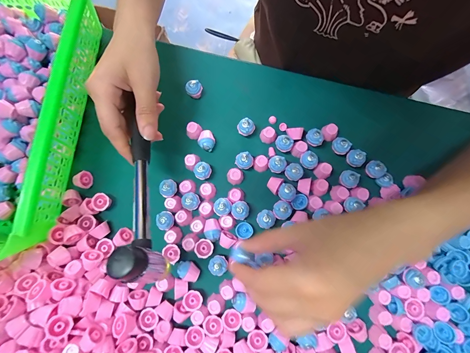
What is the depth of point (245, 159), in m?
0.274
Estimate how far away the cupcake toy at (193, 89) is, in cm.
30.1
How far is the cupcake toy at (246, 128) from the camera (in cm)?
29.3
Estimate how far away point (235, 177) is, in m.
0.278
